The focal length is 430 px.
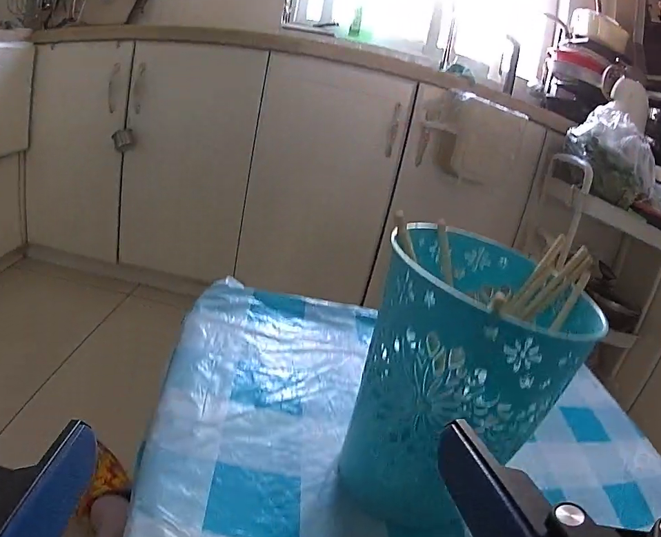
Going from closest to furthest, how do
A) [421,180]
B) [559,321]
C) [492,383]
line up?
[492,383], [559,321], [421,180]

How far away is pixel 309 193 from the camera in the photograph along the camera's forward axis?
108.0cm

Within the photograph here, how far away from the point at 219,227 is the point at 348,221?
34.8 centimetres

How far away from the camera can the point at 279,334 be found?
388 mm

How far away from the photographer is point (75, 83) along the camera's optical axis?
37.64 inches

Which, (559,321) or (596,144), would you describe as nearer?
(559,321)

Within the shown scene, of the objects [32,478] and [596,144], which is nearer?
[32,478]

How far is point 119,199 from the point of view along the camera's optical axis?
3.596 feet

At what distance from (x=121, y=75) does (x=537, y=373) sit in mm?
1160

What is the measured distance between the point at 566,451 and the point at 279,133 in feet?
3.045

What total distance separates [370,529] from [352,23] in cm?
161.7

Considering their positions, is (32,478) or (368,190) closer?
(32,478)

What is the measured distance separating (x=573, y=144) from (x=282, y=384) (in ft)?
2.986

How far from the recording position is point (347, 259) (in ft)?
3.755

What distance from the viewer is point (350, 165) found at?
104.8 cm

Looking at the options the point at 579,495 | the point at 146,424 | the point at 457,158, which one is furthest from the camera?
the point at 457,158

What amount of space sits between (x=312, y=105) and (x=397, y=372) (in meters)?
0.917

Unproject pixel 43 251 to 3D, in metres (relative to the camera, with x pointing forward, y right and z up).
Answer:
(1.168, -0.931, 0.073)

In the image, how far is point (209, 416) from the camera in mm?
274

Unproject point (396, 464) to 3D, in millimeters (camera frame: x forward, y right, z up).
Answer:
(212, 39, -105)

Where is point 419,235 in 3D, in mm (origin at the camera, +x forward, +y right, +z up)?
(258, 55, 21)

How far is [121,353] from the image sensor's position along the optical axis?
0.927 metres

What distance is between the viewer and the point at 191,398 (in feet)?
0.929
